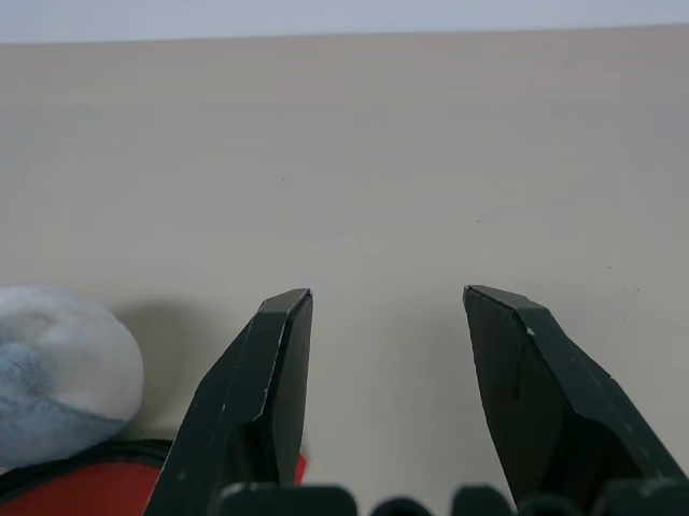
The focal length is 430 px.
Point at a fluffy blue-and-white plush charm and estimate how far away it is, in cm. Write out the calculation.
Position in the image: (70, 359)
Edge pixels: (71, 296), (71, 455)
Size in the image = 455 − 296 = 159 px
Real size ≈ 6.2 cm
Distance from the camera = focal length × real size / size in the image = 430 × 6.2 / 159 = 16.8 cm
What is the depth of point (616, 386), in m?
0.064
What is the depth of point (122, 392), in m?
0.169
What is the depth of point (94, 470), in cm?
17.3
